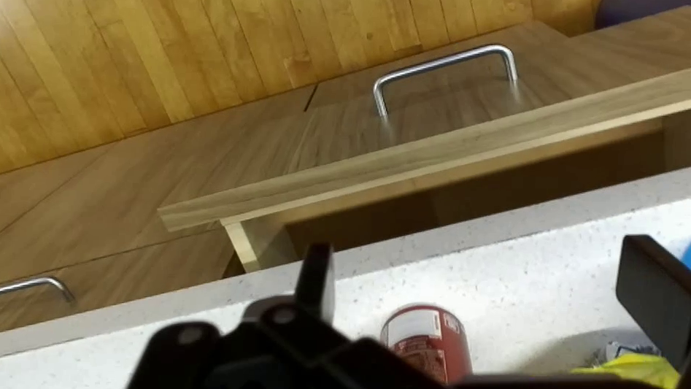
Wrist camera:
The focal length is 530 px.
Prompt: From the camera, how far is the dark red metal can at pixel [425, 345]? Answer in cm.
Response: 30.4 cm

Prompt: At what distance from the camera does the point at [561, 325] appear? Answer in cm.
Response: 34.2 cm

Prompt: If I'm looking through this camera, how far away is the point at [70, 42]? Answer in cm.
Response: 115.6 cm

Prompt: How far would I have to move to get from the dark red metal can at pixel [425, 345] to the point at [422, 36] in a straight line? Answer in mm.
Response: 897 mm

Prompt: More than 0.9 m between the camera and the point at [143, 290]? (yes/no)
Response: no

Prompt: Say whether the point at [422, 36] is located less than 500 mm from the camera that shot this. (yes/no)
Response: no

